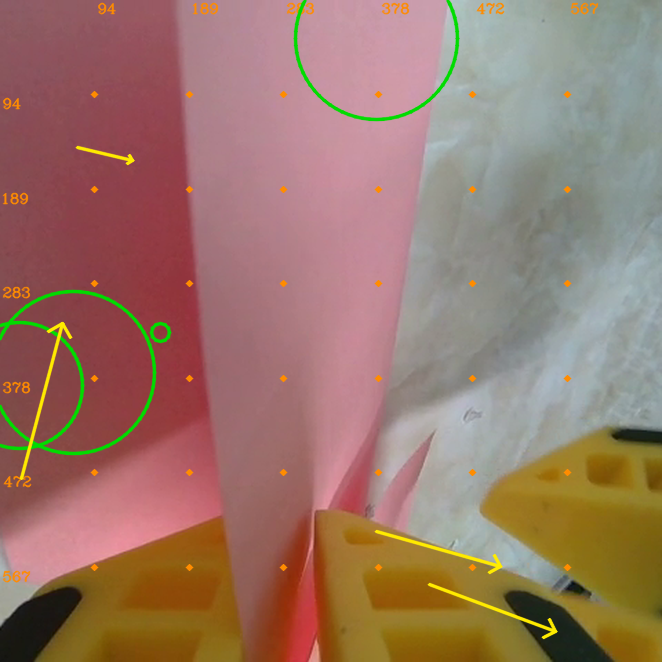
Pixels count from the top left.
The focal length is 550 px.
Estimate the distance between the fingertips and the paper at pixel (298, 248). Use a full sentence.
From the end effector fingertips to the paper at pixel (298, 248) it is 5.3 centimeters.

